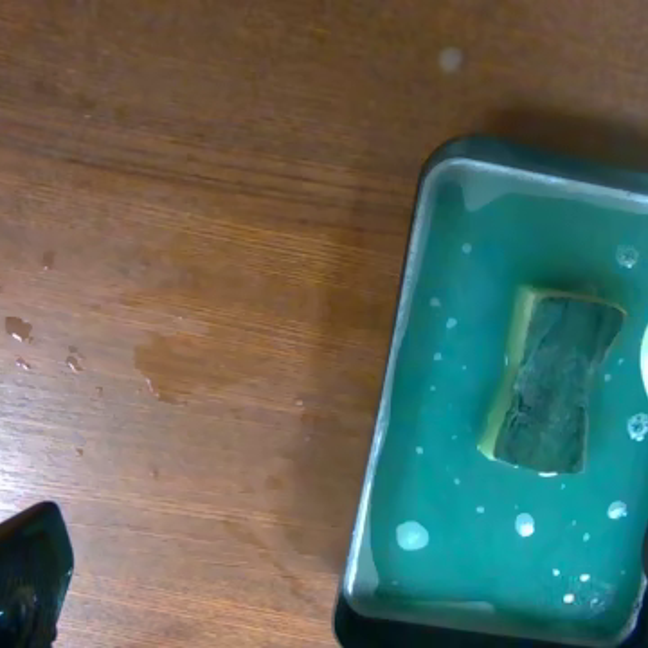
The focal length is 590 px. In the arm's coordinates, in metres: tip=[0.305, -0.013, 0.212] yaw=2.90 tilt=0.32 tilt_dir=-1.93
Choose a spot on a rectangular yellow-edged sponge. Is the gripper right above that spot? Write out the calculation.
Rectangular yellow-edged sponge: at (558, 378)
Where the gripper would land: (343, 331)
Offset right in the image ≈ 0.109 m
Offset up in the image ≈ -0.020 m
Image right, in the arm's axes = (cos(yaw), sin(yaw)) = (cos(2.90), sin(2.90)) = (-0.971, 0.239)
Image up, in the arm's axes = (-sin(yaw), cos(yaw)) = (-0.239, -0.971)
Move = offset right * image right + offset up * image up = 0.109 * (-0.971, 0.239) + (-0.020) * (-0.239, -0.971) = (-0.101, 0.045) m
New position = tip + move = (0.305, -0.013) + (-0.101, 0.045) = (0.204, 0.032) m
Length of the move = sqrt((-0.101)^2 + 0.045^2) = 0.111 m
Lined up (within 0.02 m)? 0.111 >= 0.02, so no
